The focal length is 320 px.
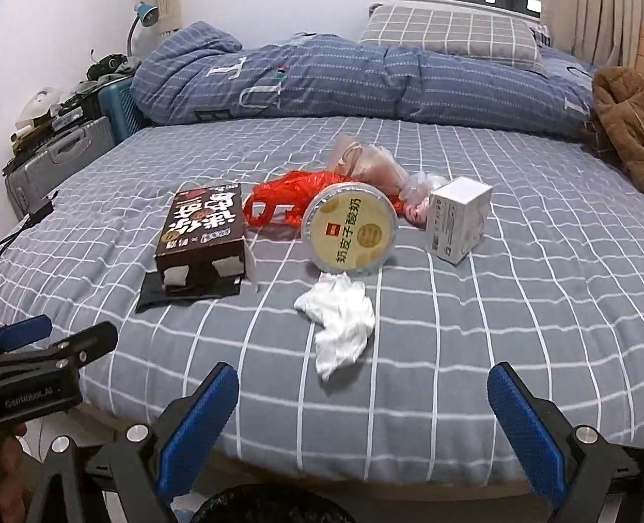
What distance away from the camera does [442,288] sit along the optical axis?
10.72 inches

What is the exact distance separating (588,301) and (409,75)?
28.89 inches

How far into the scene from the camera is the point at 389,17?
0.895 meters

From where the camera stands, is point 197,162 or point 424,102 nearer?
point 197,162

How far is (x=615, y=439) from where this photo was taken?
0.143 metres

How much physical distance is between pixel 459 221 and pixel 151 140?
102.2cm

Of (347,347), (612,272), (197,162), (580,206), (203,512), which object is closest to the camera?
(347,347)

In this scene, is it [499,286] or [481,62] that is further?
[481,62]

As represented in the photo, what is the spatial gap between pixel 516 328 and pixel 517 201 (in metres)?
0.256

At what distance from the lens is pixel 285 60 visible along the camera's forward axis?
31.91 inches

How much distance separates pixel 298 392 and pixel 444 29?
1.133 m

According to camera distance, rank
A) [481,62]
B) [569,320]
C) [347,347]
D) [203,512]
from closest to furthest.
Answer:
[347,347]
[569,320]
[203,512]
[481,62]

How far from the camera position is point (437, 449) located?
18.0 cm

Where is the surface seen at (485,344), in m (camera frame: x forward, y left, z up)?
(0.221, -0.127, -0.065)

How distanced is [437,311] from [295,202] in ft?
0.604

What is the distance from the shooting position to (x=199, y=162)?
2.059ft

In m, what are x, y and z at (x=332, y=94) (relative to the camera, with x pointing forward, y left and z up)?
(0.805, -0.017, 0.466)

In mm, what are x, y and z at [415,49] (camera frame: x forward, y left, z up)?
(733, -241, 612)

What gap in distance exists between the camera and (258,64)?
83.6 centimetres

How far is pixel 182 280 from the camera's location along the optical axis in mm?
285

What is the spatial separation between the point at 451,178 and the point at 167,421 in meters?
0.499

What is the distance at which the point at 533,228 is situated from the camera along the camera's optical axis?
344mm

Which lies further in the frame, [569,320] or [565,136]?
[565,136]
